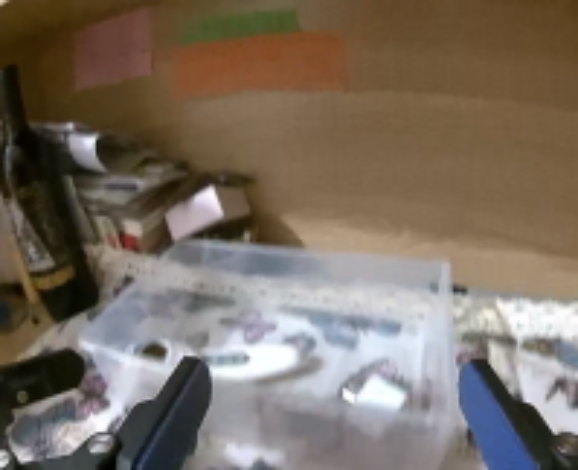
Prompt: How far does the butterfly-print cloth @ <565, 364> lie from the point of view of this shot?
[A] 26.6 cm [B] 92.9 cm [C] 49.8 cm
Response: A

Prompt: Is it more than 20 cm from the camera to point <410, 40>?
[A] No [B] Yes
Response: B

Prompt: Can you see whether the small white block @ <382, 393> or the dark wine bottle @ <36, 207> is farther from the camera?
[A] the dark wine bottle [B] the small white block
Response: A

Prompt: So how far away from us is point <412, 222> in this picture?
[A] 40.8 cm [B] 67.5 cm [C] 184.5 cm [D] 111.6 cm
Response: A

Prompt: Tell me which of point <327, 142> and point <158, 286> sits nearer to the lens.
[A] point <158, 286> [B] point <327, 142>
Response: A

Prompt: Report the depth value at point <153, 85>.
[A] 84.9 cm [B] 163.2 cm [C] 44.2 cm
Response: C

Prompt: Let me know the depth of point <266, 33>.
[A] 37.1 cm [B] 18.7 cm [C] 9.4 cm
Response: A

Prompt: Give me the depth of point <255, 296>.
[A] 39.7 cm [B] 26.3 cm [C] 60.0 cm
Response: A

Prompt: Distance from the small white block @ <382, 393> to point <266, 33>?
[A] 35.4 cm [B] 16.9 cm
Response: A

